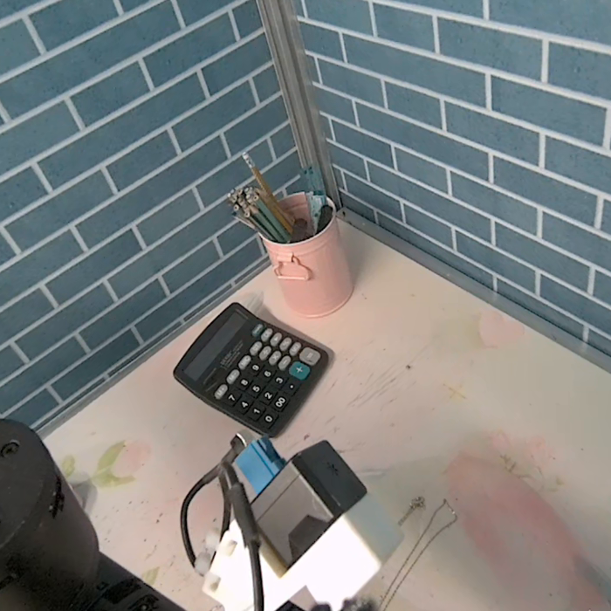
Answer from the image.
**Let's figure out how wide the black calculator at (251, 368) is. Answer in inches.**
Something like 5.9 in.

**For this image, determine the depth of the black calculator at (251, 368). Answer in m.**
Looks like 0.677 m.

